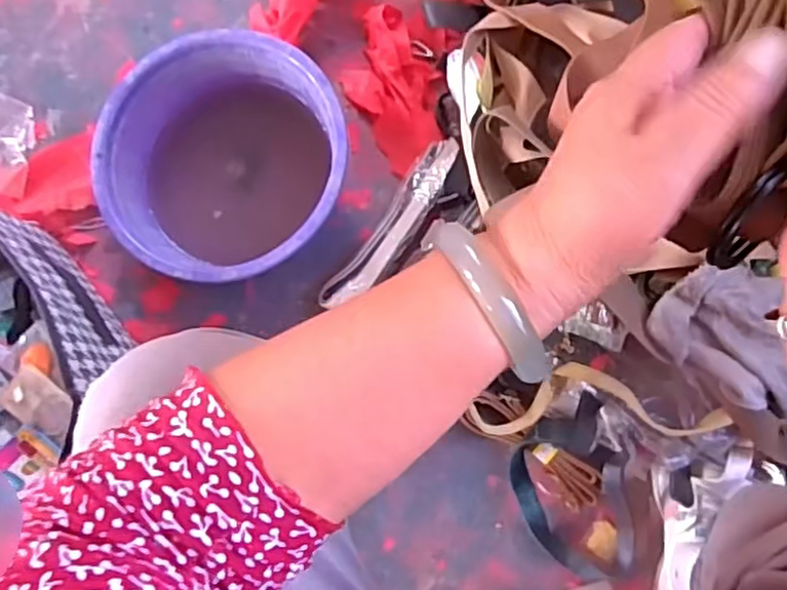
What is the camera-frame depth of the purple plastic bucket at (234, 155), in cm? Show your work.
Edge pixels: (90, 155), (348, 155)
Actual size across the line of sight ≈ 31.3 cm
Size in pixels = 348 - 90 = 258 px
Focal length ≈ 670 px
Distance = focal length × actual size / size in pixels = 670 × 31.3 / 258 = 81.3 cm
